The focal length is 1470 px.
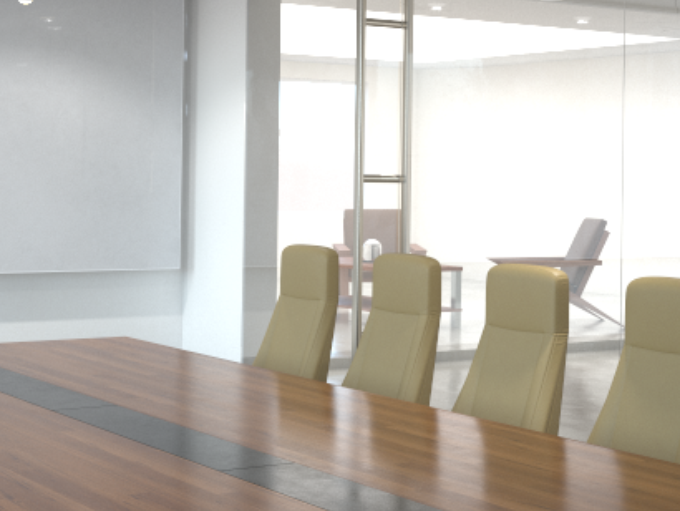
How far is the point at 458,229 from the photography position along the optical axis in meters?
9.08

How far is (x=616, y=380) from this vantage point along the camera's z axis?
546 centimetres

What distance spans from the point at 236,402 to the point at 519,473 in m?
1.53

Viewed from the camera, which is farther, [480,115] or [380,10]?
[380,10]

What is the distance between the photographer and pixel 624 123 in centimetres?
789

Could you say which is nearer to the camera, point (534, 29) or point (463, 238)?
point (534, 29)

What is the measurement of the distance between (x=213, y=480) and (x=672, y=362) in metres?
1.91

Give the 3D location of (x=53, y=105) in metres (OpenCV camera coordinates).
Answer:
(-2.19, -1.15, 11.16)

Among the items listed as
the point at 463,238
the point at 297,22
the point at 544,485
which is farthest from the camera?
the point at 297,22

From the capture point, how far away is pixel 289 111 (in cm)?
1066

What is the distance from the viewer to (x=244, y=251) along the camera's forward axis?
11.2m

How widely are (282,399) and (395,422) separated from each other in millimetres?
630

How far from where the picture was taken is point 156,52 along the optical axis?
11.6 metres

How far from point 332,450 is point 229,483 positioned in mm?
592

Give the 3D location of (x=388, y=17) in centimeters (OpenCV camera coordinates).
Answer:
(32, -157, 963)

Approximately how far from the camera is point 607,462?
14.9ft

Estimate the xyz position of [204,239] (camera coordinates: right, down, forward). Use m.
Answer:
(-1.09, -0.13, 11.80)

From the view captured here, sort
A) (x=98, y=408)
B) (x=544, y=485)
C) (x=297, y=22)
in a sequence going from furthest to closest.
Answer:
(x=297, y=22)
(x=98, y=408)
(x=544, y=485)

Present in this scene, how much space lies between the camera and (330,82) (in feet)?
33.5

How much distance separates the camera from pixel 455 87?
908 centimetres

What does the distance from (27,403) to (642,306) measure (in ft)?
7.47

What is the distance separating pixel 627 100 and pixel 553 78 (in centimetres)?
60

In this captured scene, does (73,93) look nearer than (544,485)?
No
